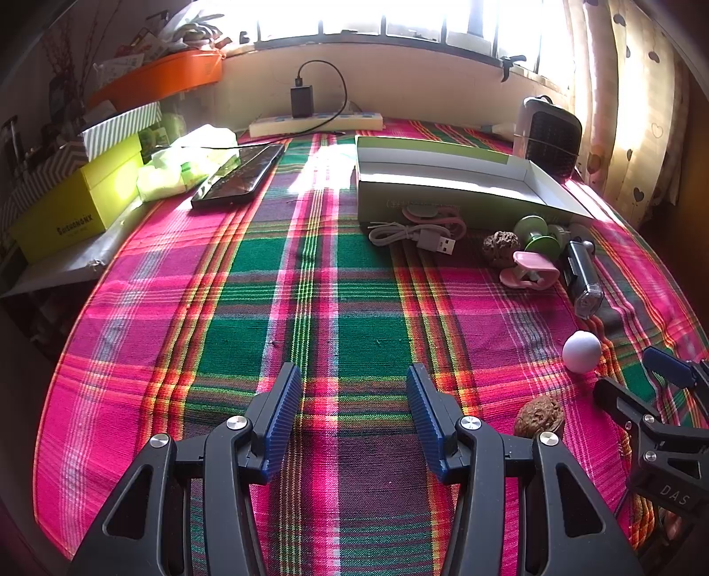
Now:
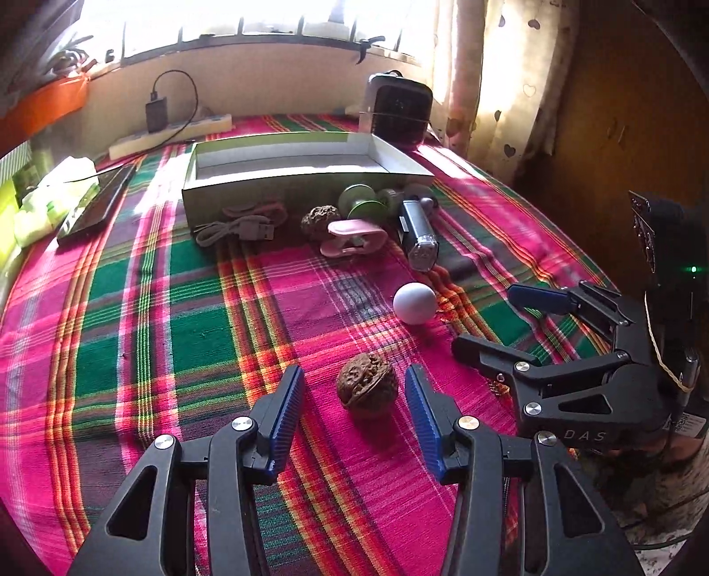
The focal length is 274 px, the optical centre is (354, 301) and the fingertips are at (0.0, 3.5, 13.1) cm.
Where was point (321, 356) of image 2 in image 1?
[498, 389]
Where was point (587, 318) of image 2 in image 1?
[699, 396]
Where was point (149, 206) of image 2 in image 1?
[305, 189]
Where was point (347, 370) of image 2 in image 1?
[533, 411]
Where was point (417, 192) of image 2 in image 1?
[580, 233]
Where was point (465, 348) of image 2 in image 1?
[605, 391]
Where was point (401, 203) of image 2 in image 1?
[568, 243]
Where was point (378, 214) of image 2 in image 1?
[552, 251]
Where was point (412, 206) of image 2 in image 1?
[578, 249]
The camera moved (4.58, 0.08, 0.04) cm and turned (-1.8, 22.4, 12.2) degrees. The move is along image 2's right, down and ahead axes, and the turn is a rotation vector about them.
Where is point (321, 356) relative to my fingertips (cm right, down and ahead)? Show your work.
Match in image 1: (498, 389)
Lens distortion: too large to triangulate
Estimated depth ~ 14.0 cm
Right of the camera = (x - centre x) * depth / focal length = (321 - 354) * 14.0 / 274 = -1.7 cm
Down from the camera = (y - centre y) * depth / focal length = (356 - 301) * 14.0 / 274 = 2.8 cm
From the fingertips = (right, down, depth) - fingertips = (-1.7, 2.8, 14.0) - (0.0, 3.5, 13.1) = (-1.7, -0.7, 0.9) cm
Is that point where the fingertips would close? maybe
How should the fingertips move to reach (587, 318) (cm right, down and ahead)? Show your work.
Match in image 1: (699, 396)
Lens distortion: too large to triangulate
Estimated depth ~ 13.5 cm
Right of the camera ~ 15.9 cm
Down from the camera ~ 1.2 cm
From the fingertips = (right, down, depth) - fingertips = (15.9, 1.2, 13.5) - (0.0, 3.5, 13.1) = (15.9, -2.3, 0.4) cm
Is that point where the fingertips would close? no
